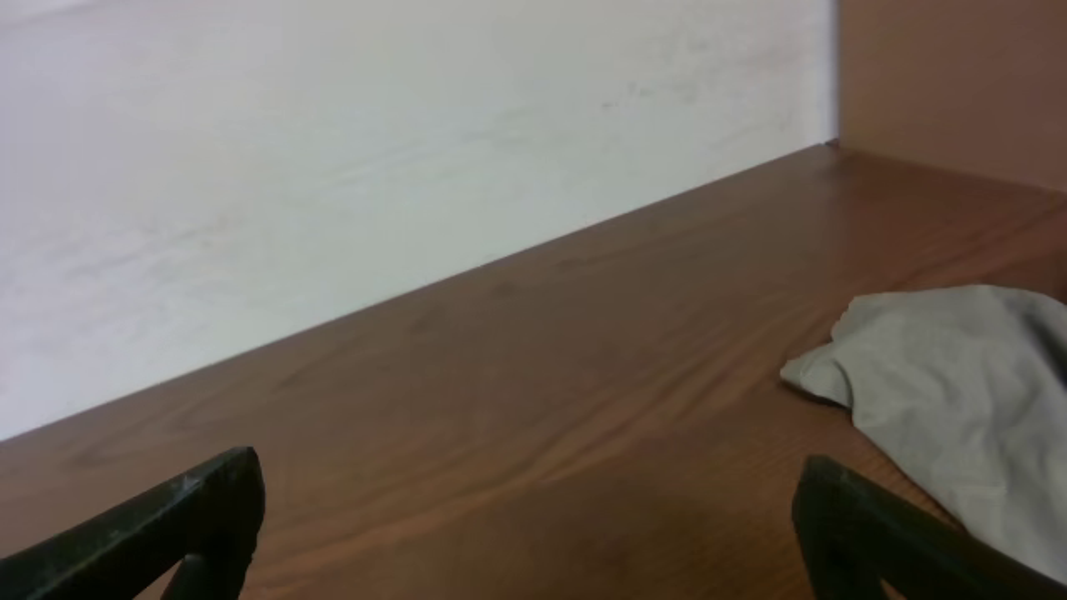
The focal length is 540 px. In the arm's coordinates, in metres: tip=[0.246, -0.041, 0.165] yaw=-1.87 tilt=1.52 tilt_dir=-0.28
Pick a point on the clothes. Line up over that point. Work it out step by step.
Clothes: pixel (977, 392)
Where the gripper would land: below the image
Error right in the image: about 0.186 m
Error up in the image: about 0.151 m
Image right, in the arm's axes = (cos(yaw), sin(yaw)) = (cos(-1.87), sin(-1.87)) = (-0.295, -0.956)
Image up, in the arm's axes = (-sin(yaw), cos(yaw)) = (0.956, -0.295)
Move = error right * image right + error up * image up = 0.186 * (-0.295, -0.956) + 0.151 * (0.956, -0.295) = (0.089, -0.222) m
Target = tip + move = (0.246, -0.041) + (0.089, -0.222) = (0.335, -0.263) m
Length of the move = sqrt(0.089^2 + (-0.222)^2) = 0.239 m
Lined up already (within 0.02 m)? 0.239 >= 0.02, so no
